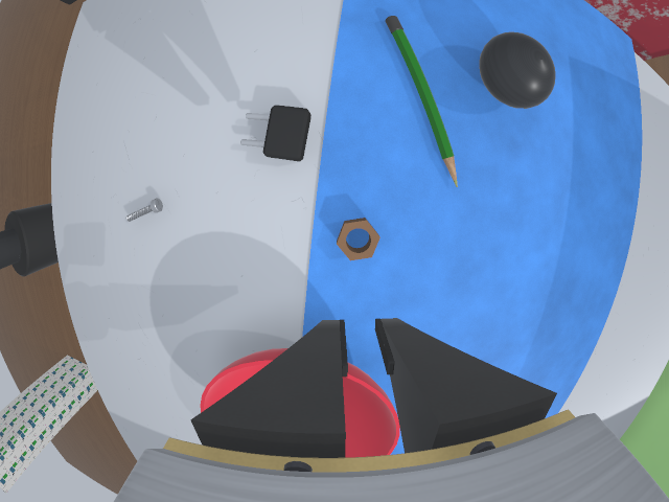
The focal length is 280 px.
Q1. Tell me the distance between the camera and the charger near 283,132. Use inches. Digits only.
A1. 6.5

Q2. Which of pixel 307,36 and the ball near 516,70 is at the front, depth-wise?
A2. ball near 516,70

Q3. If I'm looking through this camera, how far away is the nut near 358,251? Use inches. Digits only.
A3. 7.5

